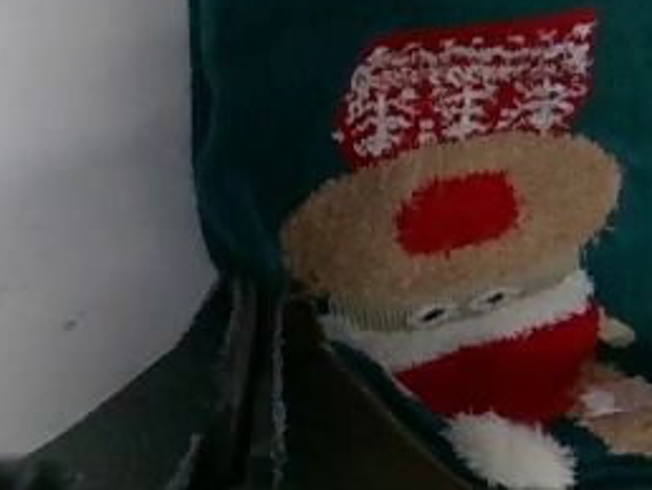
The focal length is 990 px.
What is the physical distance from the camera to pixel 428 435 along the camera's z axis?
16.0 centimetres

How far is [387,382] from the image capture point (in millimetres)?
158

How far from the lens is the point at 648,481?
0.566 ft

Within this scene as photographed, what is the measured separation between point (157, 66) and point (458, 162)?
0.048 meters

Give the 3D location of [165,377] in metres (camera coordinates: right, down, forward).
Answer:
(-0.016, 0.014, 0.102)

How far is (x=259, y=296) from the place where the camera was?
5.26 inches

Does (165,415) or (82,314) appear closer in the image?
(165,415)

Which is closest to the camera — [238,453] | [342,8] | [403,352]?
[238,453]

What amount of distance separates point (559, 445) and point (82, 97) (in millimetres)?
97

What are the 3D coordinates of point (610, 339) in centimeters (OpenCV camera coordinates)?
(5.0, 1.6, 17.6)

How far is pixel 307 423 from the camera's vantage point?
0.296ft

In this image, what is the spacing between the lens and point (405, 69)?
14.2 cm

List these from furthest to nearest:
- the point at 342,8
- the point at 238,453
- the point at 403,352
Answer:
1. the point at 403,352
2. the point at 342,8
3. the point at 238,453

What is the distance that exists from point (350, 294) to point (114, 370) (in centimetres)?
3.7

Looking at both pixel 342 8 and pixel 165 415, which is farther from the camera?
pixel 342 8

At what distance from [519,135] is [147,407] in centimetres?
8.2

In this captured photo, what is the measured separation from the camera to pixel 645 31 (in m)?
0.156

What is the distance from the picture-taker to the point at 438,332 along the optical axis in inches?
6.32

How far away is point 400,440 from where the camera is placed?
88mm

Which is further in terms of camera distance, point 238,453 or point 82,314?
point 82,314

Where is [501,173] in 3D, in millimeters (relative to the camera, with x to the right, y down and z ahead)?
(27, -11, 154)

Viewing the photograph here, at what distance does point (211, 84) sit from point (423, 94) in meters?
0.031
